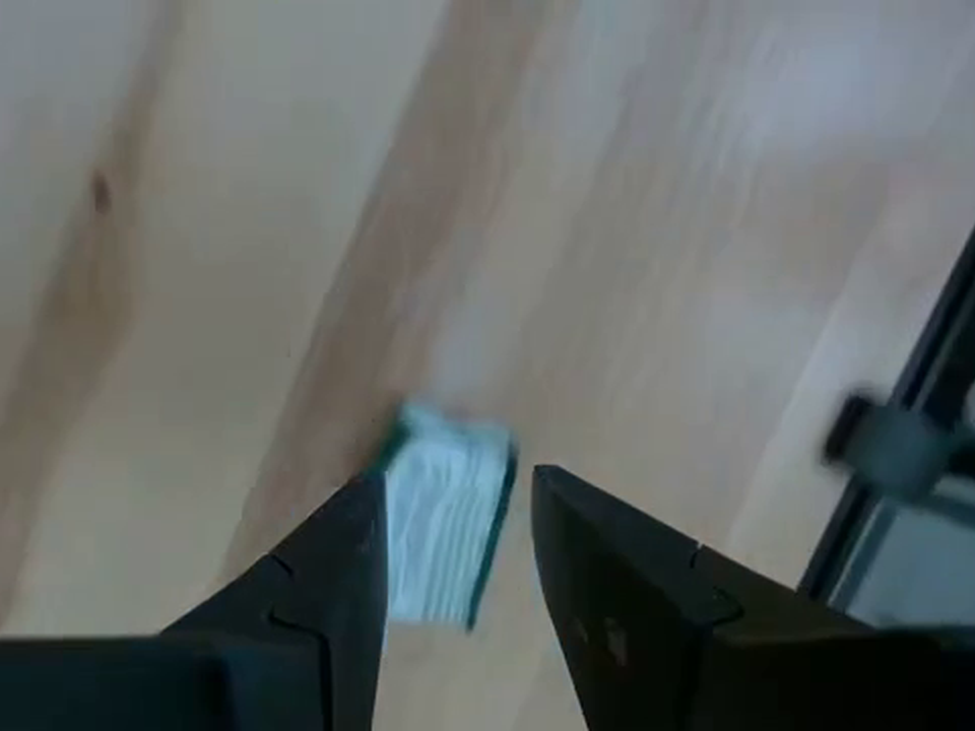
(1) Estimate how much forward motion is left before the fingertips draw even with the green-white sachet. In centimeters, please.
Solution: about 4.6 centimeters
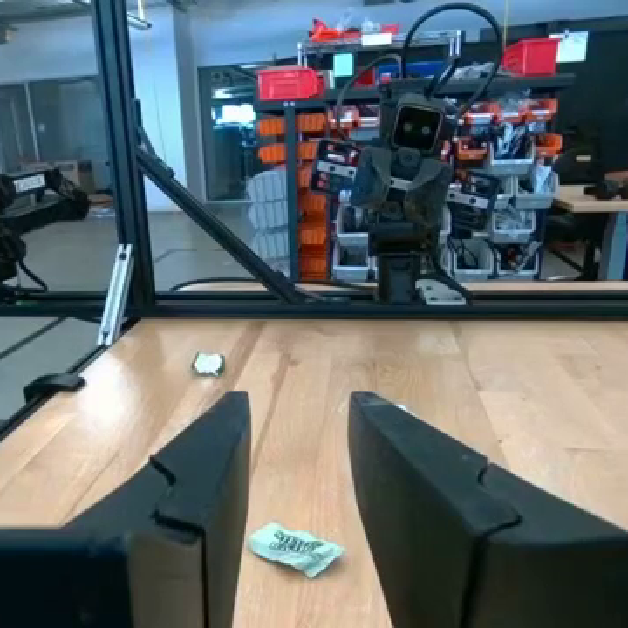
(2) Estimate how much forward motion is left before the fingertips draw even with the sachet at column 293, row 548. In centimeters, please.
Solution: about 17.4 centimeters
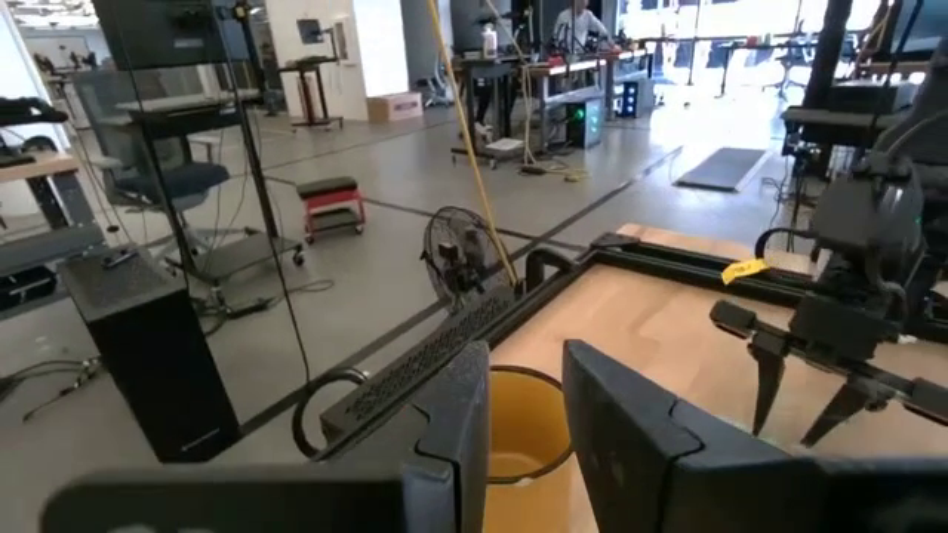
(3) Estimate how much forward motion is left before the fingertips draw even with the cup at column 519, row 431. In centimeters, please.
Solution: about 23.1 centimeters
